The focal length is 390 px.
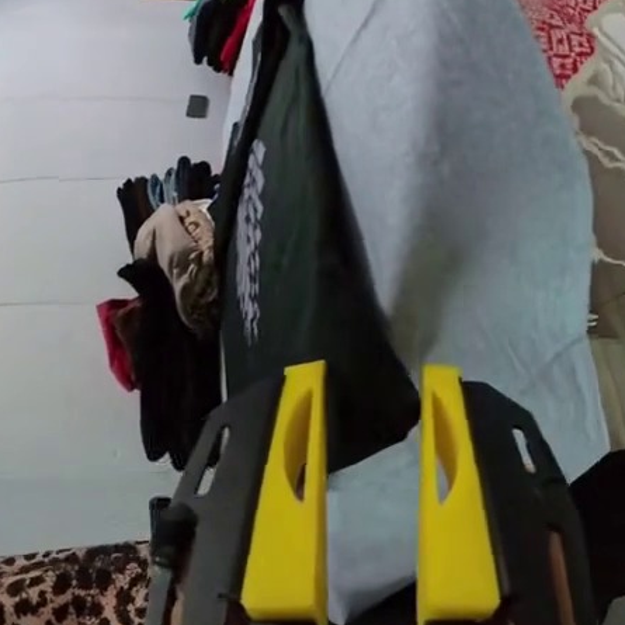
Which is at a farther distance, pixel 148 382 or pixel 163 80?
pixel 163 80

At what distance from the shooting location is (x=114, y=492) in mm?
1096

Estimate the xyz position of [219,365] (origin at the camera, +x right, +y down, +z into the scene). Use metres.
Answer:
(-0.237, 0.129, 0.980)

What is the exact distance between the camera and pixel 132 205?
1.17 m

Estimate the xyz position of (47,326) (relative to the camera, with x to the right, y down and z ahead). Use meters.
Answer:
(-0.948, 0.011, 1.244)

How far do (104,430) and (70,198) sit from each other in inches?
37.87

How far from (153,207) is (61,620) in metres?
1.10

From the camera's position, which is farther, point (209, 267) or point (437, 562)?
point (209, 267)

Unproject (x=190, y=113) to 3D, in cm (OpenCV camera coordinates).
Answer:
(-64.0, -102.9, 187.8)

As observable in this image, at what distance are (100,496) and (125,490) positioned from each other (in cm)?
8.7

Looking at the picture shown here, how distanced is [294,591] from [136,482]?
1.31 m

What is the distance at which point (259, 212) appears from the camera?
1.664 feet

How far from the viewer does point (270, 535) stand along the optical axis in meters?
0.07

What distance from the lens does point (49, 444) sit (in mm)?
1089

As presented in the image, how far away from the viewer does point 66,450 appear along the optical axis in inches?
43.36

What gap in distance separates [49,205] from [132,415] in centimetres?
94.5

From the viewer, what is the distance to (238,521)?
6.9 cm

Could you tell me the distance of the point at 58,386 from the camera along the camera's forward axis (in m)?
1.18

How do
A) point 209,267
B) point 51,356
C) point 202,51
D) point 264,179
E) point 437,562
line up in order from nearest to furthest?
point 437,562, point 264,179, point 209,267, point 51,356, point 202,51

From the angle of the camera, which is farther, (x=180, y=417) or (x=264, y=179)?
(x=180, y=417)

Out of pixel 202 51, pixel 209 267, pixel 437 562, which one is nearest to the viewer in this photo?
pixel 437 562

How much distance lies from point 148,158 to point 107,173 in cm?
19.8

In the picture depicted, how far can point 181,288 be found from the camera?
0.87m
